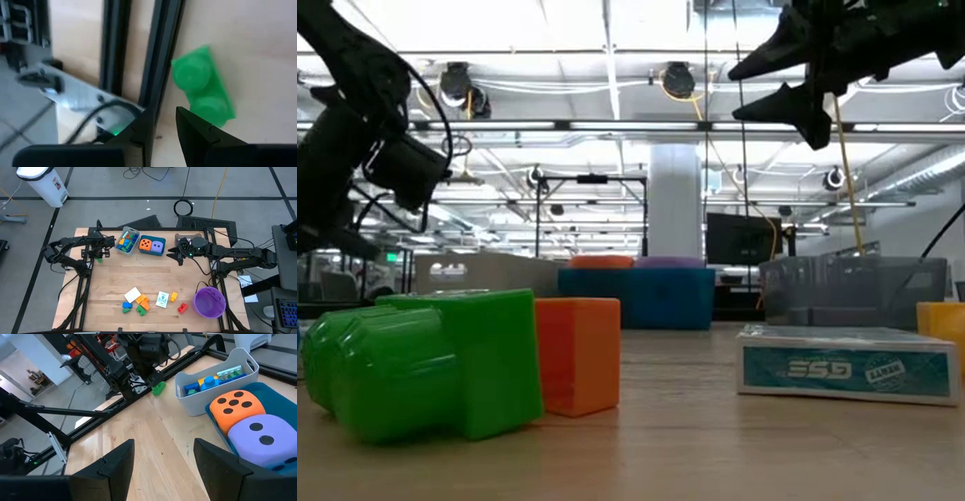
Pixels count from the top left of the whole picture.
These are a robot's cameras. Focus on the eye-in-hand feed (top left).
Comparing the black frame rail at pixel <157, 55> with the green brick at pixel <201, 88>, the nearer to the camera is the green brick.
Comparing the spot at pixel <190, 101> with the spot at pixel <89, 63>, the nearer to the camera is the spot at pixel <190, 101>.
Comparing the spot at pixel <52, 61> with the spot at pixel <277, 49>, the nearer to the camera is the spot at pixel <277, 49>.
